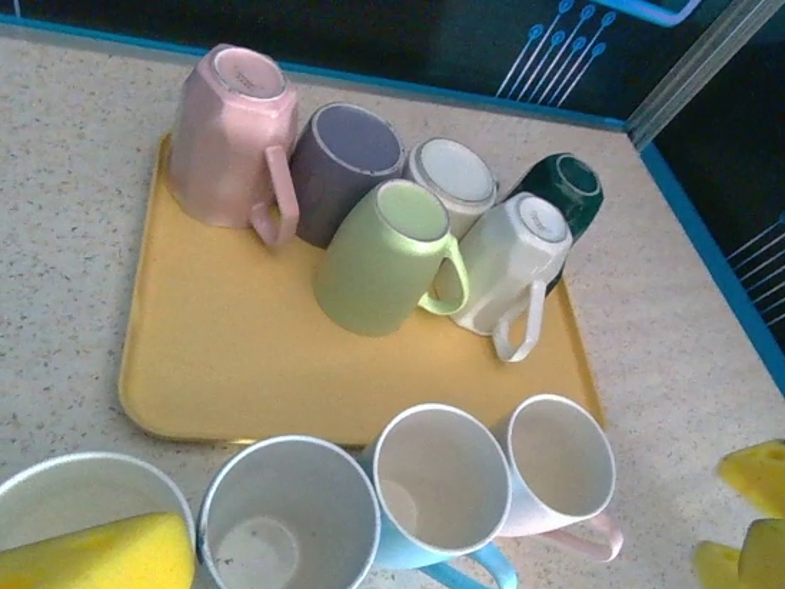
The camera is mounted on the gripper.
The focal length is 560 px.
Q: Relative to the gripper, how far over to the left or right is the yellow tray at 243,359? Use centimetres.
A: 15.3 cm left, more or less.
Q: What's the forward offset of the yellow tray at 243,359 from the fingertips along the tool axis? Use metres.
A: 0.267 m more.
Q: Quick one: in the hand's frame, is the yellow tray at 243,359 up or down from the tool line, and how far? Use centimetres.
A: Move the gripper 11.2 cm down.
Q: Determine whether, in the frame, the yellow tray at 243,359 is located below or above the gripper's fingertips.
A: The yellow tray at 243,359 appears above the gripper's fingertips in the frame.
